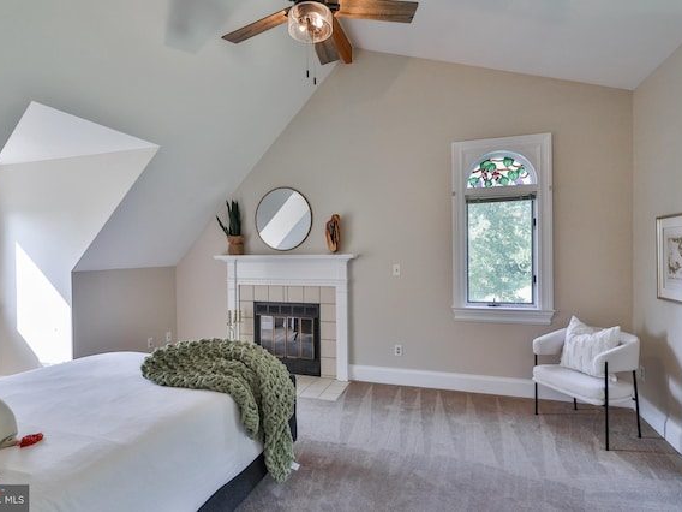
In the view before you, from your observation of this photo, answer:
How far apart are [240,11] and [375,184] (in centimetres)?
189

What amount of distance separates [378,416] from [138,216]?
9.19 feet

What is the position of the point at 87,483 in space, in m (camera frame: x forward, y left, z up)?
(1.27, 0.83, -0.75)

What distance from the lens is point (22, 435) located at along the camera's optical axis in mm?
1482

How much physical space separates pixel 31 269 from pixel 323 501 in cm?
359

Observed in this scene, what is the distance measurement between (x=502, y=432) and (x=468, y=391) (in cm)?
79

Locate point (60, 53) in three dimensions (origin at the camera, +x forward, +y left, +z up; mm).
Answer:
(2160, 1569, 1132)

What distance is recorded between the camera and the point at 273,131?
13.6 ft

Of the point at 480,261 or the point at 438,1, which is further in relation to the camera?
the point at 480,261

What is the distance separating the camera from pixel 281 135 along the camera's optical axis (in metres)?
4.26

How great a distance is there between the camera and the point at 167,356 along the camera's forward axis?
2281 mm

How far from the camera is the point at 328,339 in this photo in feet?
13.5

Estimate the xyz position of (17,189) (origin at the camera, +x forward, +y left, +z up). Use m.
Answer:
(3.84, 3.23, 0.67)

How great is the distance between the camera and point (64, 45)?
2133 mm

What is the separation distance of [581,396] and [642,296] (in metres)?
1.02

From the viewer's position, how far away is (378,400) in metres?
3.50

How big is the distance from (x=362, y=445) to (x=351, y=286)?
5.50 feet

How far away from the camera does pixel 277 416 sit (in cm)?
212

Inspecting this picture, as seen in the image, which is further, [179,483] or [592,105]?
[592,105]

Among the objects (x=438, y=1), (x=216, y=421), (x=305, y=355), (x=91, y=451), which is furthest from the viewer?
(x=305, y=355)

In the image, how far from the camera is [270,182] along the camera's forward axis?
171 inches

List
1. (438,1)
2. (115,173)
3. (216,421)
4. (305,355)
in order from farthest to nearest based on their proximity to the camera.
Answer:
(305,355), (115,173), (438,1), (216,421)

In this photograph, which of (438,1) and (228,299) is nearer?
(438,1)
